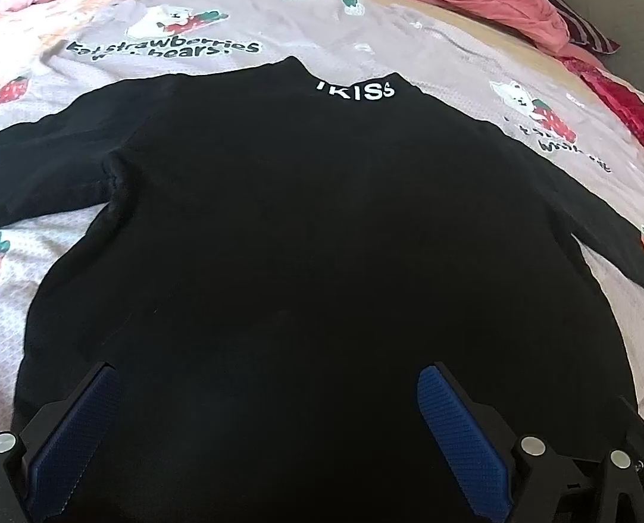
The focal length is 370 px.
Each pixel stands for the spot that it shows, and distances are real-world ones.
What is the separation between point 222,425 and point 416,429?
0.326 feet

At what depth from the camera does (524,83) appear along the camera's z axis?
0.567 metres

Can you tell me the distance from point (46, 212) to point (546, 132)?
1.967 feet

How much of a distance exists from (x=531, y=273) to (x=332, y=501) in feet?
0.741

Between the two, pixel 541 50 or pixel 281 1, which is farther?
pixel 541 50

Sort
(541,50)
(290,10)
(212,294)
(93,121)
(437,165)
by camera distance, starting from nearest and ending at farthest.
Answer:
(212,294)
(93,121)
(437,165)
(290,10)
(541,50)

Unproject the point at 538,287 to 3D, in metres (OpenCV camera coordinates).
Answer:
(0.174, 0.019, 0.255)

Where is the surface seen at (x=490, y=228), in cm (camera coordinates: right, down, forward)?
(14.1, -2.7, 28.1)

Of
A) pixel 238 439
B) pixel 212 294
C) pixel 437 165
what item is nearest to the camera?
pixel 238 439

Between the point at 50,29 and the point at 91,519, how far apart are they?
71.0cm

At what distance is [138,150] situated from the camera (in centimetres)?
23.9

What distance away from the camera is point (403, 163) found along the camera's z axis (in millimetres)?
304

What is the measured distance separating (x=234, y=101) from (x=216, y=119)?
3.7 centimetres

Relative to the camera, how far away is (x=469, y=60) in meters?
0.569

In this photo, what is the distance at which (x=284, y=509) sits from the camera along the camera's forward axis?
0.451 feet

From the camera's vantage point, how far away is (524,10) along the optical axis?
34.16 inches

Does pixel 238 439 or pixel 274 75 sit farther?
pixel 274 75

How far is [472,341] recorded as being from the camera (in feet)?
0.701

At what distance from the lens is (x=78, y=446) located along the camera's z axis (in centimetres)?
7.0

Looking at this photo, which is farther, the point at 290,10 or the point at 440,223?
the point at 290,10

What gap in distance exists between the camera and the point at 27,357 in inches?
5.20

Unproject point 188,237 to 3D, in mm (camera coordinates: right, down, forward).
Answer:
(-79, -15, 207)

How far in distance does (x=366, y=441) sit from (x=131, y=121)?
28.8cm
